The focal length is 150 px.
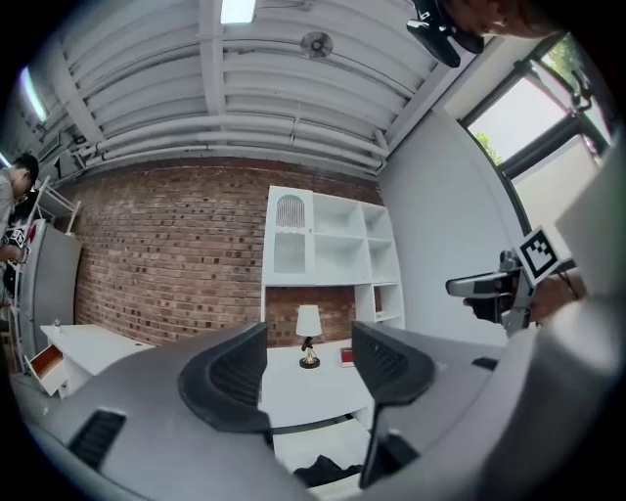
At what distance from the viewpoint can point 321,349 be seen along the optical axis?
97.1 cm

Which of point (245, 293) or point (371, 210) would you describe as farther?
point (371, 210)

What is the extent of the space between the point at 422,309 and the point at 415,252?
0.550 metres

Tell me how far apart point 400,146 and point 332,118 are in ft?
2.852

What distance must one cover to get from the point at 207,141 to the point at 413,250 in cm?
233.6

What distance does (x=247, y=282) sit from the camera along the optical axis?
1040 millimetres

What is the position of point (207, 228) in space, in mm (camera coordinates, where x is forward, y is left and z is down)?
(1058, 861, -174)

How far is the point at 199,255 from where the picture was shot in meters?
0.981

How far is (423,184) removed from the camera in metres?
1.188

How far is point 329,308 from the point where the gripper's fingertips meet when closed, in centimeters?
113.4

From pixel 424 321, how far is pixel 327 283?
107.2 centimetres

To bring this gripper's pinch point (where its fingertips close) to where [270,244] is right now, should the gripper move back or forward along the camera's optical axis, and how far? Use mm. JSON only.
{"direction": "forward", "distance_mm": 729}

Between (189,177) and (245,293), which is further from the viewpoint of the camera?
(189,177)

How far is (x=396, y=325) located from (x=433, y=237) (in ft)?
2.717

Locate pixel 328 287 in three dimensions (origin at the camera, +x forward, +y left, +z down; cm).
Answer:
(120.4, -12.5, 31.3)

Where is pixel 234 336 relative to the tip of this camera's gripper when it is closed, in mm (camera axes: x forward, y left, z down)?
(-44, 49, -8)

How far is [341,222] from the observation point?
1352mm

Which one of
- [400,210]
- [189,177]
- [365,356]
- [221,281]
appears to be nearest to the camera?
[365,356]

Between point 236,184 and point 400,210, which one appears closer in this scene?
point 236,184

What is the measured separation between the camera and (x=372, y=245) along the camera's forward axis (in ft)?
3.914

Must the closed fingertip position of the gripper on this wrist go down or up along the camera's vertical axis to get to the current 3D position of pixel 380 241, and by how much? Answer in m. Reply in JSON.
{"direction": "up", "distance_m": 0.121}

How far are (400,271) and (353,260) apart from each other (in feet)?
2.201

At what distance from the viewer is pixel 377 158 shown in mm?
1491

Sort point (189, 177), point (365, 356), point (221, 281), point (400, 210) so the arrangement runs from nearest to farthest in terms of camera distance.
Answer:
point (365, 356) < point (221, 281) < point (189, 177) < point (400, 210)

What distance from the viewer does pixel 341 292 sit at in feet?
4.022

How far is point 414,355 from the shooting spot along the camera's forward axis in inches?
1.78

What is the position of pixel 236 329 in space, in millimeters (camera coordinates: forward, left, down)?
(76, 45, 47)
